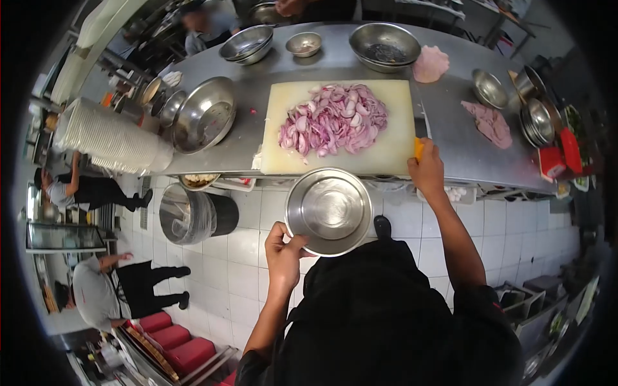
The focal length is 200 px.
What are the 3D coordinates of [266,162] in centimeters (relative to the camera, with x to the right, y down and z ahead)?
(-13.3, -9.2, 52.5)

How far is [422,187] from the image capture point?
1.253ft

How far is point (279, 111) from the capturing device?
539 millimetres

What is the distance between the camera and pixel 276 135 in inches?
21.11

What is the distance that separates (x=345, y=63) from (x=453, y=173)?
0.500 metres

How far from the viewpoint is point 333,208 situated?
0.443m

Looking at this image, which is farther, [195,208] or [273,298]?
[195,208]

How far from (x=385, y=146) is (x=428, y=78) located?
12.92 inches

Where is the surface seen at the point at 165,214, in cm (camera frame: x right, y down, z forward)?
(-101.8, 12.6, 106.3)

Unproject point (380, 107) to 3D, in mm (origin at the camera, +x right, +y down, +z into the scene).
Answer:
(175, -236, 466)

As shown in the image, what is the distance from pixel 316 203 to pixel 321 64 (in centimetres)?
49.9

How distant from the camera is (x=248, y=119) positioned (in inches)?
23.84

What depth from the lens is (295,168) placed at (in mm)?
516

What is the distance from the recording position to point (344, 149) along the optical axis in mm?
506

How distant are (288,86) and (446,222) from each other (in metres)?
0.569

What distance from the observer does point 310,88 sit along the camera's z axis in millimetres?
537

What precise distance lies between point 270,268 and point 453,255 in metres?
0.360

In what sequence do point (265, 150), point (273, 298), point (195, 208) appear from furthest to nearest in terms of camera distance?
point (195, 208), point (265, 150), point (273, 298)

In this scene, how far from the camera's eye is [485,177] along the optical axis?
1.523 ft

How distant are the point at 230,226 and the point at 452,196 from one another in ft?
5.440

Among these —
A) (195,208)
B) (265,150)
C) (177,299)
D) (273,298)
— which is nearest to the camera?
(273,298)

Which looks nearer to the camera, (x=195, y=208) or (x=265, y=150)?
(x=265, y=150)

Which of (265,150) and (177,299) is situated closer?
(265,150)
